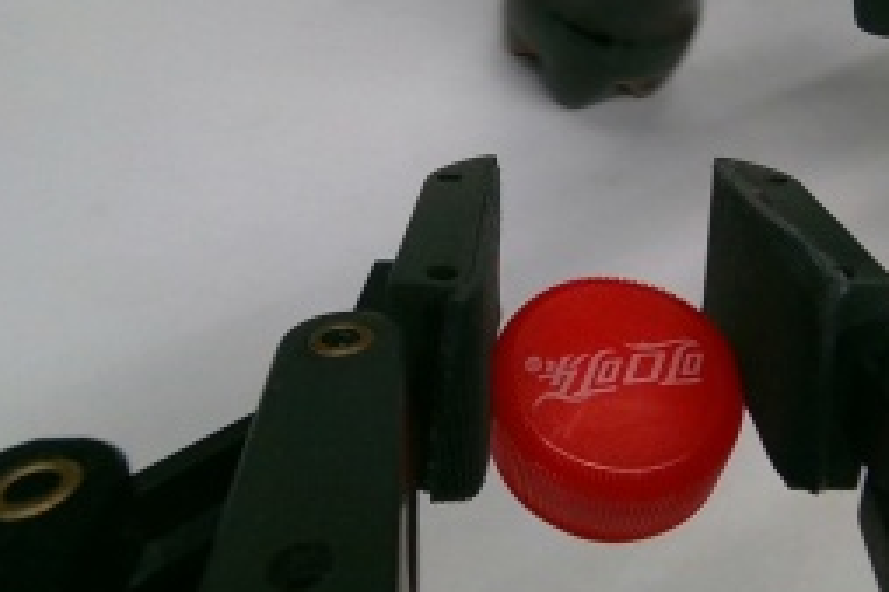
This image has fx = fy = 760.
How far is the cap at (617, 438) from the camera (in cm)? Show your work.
Real size ≈ 3.2 cm
Edges: (617, 278), (617, 541)
Size in the image = 541 − 278 = 263 px
Distance = focal length × real size ÷ size in the image = 760 × 3.2 ÷ 263 = 9.2 cm
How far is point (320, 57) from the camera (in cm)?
23.6
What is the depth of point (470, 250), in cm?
8.6
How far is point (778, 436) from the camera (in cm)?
8.8
